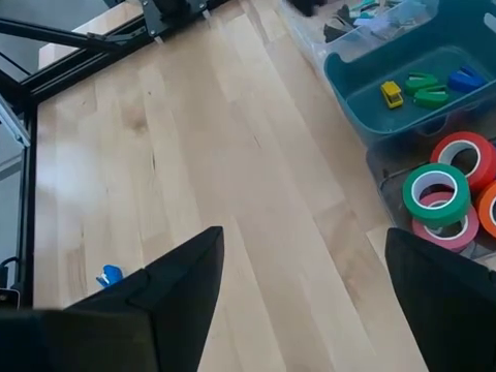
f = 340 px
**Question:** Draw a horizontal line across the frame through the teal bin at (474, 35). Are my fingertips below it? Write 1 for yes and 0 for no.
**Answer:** 1

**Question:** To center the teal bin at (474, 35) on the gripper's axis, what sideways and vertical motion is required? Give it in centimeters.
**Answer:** Right 23.8 centimetres and up 8.4 centimetres

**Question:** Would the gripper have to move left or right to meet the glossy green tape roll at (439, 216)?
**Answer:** Right

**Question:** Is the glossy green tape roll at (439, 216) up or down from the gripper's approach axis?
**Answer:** Down

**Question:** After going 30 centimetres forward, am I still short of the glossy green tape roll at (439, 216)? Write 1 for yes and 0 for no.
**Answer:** 0

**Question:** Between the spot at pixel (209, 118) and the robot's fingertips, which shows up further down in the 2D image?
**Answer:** The robot's fingertips

